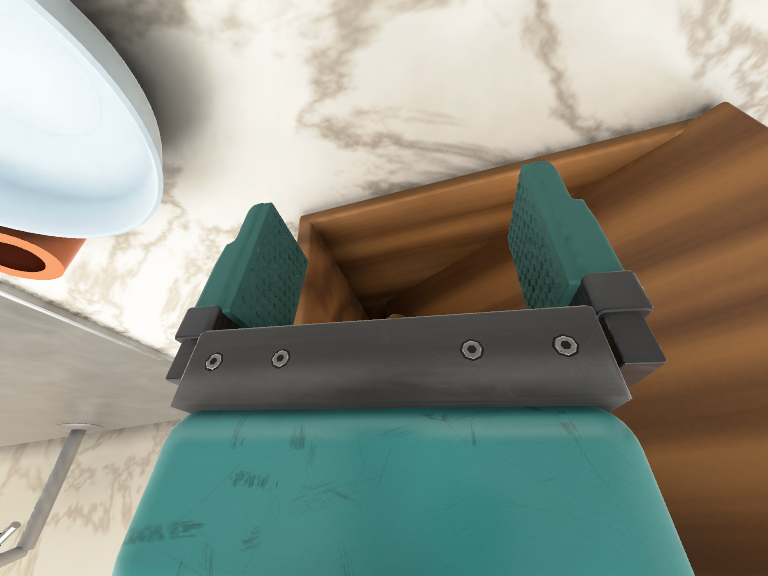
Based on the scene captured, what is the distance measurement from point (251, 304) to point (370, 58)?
146 mm

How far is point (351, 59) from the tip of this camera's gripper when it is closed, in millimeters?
101

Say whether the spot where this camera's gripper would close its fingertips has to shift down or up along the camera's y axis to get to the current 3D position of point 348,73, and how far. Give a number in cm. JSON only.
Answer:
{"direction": "up", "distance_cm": 8.9}

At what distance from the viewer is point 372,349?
2.62 inches

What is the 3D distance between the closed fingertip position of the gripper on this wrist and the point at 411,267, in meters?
0.165

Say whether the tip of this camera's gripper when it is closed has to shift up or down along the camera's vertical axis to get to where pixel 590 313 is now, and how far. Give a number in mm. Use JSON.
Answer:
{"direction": "down", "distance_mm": 34}

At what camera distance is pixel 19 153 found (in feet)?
0.562

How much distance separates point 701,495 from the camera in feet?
0.449

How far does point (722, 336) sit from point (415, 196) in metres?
0.188

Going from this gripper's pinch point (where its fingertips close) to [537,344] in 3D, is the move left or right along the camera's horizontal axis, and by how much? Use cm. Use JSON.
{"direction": "right", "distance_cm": 2.6}

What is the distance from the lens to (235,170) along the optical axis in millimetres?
206

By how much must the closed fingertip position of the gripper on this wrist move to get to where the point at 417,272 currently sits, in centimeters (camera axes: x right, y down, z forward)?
(2.9, 1.3, 17.1)

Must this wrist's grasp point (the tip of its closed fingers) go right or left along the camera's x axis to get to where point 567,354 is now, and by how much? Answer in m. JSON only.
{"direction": "right", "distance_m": 0.030}

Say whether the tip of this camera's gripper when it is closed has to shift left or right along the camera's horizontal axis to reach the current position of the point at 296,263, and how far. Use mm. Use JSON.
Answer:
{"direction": "left", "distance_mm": 45}

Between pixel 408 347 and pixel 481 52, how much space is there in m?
0.177

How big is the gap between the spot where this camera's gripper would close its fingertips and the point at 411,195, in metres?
0.105

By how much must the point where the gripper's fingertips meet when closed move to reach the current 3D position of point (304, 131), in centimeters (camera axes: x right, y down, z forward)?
(-5.5, -7.0, 6.0)

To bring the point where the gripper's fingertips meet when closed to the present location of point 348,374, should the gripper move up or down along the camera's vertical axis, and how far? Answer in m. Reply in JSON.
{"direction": "down", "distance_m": 0.047}

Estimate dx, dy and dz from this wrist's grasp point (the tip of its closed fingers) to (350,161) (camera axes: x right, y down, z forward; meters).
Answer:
(-0.028, -0.059, 0.080)

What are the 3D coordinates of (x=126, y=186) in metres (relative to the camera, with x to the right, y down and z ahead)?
(-0.158, -0.062, 0.184)
